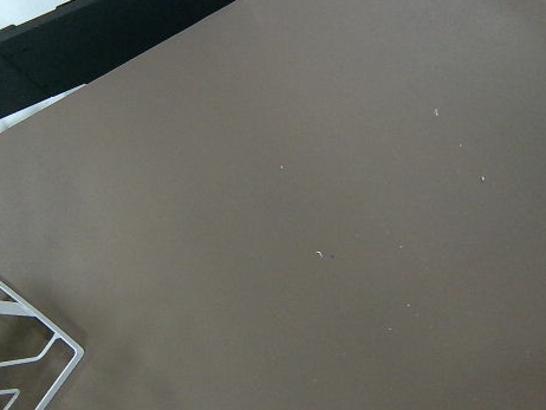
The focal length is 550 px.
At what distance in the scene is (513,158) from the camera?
481 mm

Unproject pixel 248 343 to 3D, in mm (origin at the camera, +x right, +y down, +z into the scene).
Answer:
(-21, 118, 469)

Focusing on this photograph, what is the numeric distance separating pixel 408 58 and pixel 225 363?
321 mm

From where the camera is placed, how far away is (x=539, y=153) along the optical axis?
0.48 meters

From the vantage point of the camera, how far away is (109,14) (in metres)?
0.53

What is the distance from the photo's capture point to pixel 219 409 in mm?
459

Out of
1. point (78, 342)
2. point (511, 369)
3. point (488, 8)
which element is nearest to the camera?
point (511, 369)

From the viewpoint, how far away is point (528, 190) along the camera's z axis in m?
0.47

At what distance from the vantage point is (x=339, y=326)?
1.523 ft

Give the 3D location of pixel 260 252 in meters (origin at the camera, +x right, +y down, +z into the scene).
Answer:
(-0.011, 0.042, 0.486)

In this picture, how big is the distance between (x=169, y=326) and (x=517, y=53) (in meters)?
0.40

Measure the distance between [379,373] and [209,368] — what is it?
14.1cm

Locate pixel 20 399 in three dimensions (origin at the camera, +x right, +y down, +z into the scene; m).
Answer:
(-0.222, 0.172, 0.477)

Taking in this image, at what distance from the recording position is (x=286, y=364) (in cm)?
46.1

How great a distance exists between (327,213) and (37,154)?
0.29 meters

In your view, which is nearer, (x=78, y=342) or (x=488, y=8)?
(x=78, y=342)

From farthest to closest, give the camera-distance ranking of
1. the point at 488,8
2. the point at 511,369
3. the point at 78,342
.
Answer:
1. the point at 488,8
2. the point at 78,342
3. the point at 511,369

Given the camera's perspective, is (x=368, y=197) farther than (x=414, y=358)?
Yes

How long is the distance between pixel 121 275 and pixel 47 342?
0.09 m

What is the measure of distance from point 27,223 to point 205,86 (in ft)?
0.70

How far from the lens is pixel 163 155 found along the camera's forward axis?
51.8 cm

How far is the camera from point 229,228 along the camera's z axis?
0.49 m

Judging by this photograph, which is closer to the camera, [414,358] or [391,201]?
[414,358]
